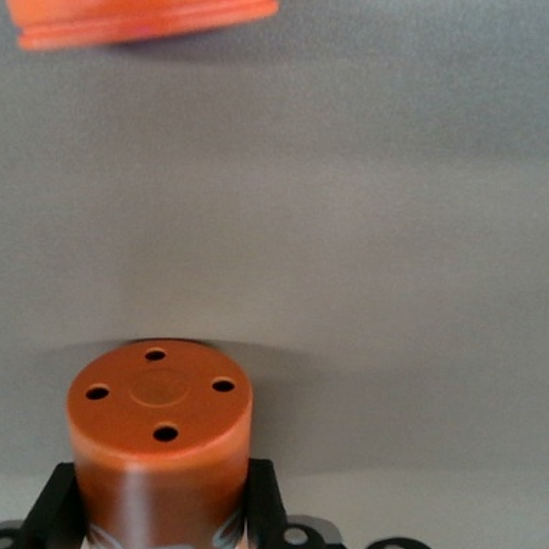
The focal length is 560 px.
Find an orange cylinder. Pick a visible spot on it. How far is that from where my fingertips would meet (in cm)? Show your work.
Where the fingertips would meet: pixel (165, 491), depth ≈ 16.4 cm
Orange cylinder: pixel (158, 410), depth ≈ 12.7 cm
Forward = object depth - fingertip depth = 12.7 - 16.4 = -3.7 cm
Right of the fingertips ≈ 0.1 cm
Down from the fingertips ≈ -3.3 cm
Straight-line distance = √(forward² + right² + down²) = √((-3.7)² + 0.1² + (-3.3)²) = 5.0 cm
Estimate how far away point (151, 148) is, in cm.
12.9
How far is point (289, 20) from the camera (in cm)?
11.6
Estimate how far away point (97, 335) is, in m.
0.153
